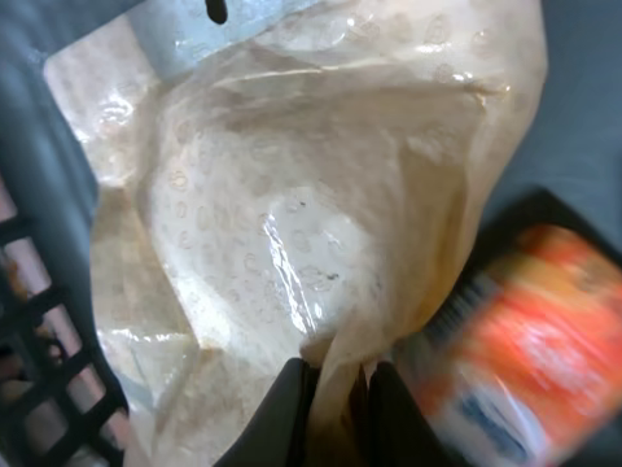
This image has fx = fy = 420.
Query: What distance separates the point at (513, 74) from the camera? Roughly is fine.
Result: 5 in.
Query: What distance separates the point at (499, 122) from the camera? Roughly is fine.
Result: 5 in.
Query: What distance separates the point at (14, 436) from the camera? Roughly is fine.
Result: 7 in.
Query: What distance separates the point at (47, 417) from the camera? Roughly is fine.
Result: 8 in.
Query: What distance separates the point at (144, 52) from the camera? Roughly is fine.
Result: 6 in.
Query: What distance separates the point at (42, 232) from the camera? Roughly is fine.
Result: 8 in.
